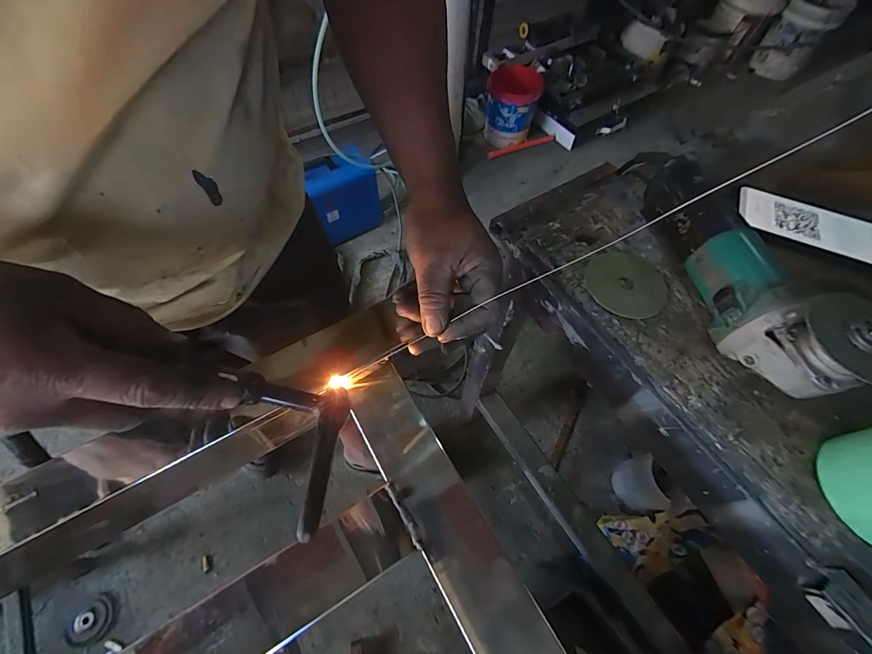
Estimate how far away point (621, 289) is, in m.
0.393
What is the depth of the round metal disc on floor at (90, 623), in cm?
85.3
